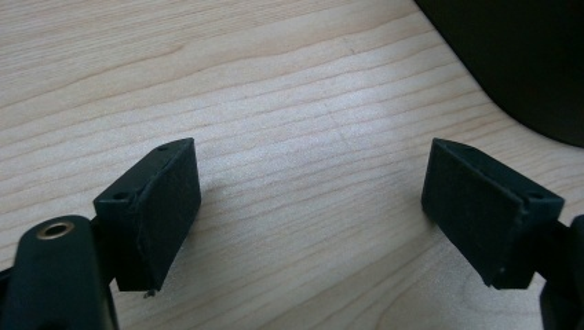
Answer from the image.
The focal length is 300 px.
pixel x=281, y=271 or pixel x=215, y=72 nearer to camera

pixel x=281, y=271

Pixel x=493, y=277 is how far from the camera? In m, please. Just the number.

0.066

Out of pixel x=159, y=282 and pixel x=507, y=157, which one is the farther away?

pixel x=507, y=157

Estimate the camera's range to pixel x=486, y=140. In m, please. Just the number.

0.112

